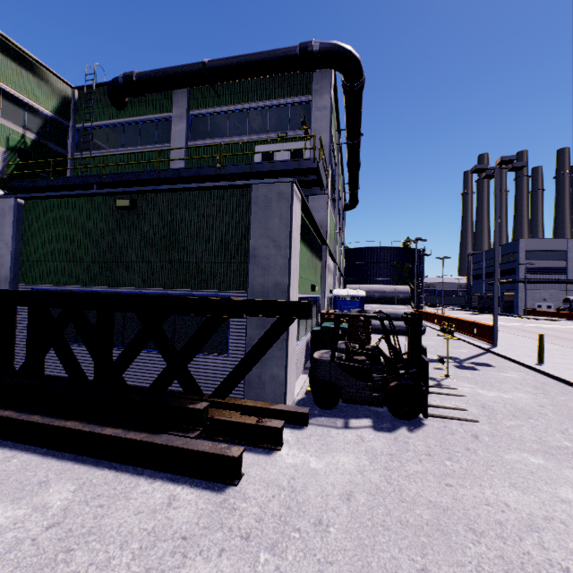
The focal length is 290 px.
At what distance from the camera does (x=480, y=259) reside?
245 feet

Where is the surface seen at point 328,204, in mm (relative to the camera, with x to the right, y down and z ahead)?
(2054, -4041, 14133)

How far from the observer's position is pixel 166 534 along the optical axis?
3.08m

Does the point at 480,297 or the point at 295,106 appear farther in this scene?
the point at 480,297

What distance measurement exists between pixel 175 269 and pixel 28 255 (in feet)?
15.7

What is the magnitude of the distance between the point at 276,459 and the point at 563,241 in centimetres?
7499

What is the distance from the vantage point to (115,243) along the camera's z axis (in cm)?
752

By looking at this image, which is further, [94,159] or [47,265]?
[94,159]

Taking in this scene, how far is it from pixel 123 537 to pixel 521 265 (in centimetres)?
7259

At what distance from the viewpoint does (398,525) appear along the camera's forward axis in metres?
3.29

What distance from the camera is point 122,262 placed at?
7.45 metres

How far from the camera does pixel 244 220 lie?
6.71m

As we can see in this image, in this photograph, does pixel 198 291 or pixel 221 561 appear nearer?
pixel 221 561

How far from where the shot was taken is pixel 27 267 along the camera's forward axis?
8.18 meters

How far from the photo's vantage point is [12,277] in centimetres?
807

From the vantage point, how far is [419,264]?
56.2 metres

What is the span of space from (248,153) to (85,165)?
12.8 m

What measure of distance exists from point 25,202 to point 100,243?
2969 millimetres

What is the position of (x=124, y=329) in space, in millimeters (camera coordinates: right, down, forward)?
(-4237, 1115, 7512)

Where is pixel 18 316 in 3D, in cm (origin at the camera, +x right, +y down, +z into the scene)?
(-766, 86, 819)

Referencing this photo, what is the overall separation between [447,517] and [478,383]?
693 centimetres

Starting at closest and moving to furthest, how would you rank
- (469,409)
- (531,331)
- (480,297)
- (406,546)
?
(406,546)
(469,409)
(531,331)
(480,297)

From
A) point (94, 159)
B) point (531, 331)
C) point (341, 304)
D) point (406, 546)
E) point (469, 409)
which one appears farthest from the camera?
point (531, 331)
